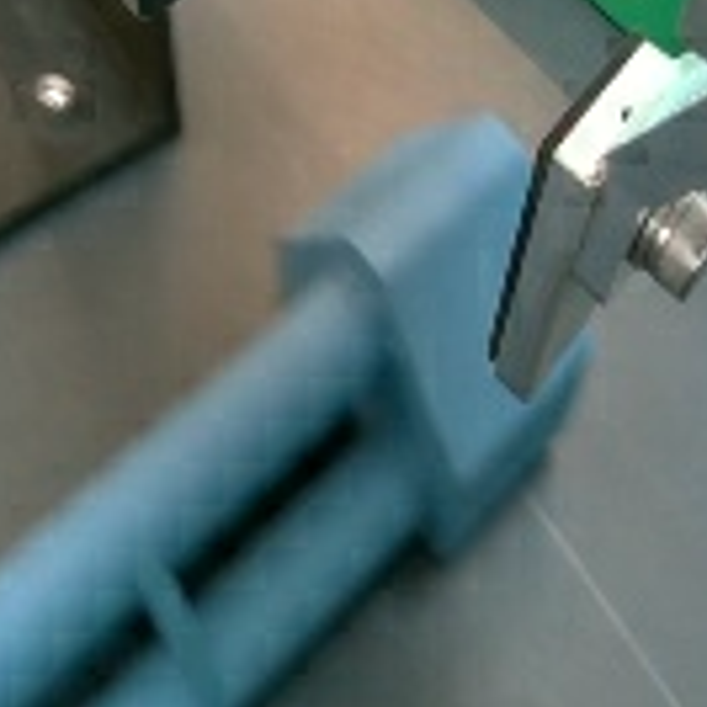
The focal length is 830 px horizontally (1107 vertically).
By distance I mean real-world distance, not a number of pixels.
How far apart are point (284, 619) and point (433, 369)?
0.160 feet

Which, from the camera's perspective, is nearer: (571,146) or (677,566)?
(571,146)

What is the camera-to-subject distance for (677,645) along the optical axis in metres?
0.195

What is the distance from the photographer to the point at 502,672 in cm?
18.9

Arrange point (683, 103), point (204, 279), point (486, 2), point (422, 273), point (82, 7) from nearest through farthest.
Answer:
point (683, 103) < point (422, 273) < point (204, 279) < point (82, 7) < point (486, 2)

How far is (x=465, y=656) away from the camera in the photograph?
19.0 cm

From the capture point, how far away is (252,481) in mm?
157

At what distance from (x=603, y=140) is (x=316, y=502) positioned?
0.294ft

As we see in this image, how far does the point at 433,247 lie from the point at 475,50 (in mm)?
131

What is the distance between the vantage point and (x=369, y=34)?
0.917 ft

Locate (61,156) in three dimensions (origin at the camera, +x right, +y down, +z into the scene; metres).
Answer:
(-0.087, -0.044, 0.239)

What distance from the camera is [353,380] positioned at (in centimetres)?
16.7

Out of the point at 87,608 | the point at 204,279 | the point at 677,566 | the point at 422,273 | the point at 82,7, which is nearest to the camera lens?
the point at 87,608

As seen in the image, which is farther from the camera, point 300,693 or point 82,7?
point 82,7

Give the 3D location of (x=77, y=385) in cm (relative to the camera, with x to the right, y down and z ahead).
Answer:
(-7.3, 0.6, 21.3)

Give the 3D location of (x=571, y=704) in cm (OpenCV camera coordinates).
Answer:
(4.7, 5.7, 18.7)

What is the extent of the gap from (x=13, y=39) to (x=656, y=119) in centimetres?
22.0

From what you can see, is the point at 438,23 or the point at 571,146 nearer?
the point at 571,146

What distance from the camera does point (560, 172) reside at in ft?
0.381

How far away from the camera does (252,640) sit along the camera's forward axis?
0.168 m

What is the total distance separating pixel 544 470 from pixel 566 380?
3.1 cm

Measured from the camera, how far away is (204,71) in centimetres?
26.8

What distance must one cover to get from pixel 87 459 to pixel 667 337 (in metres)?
0.156
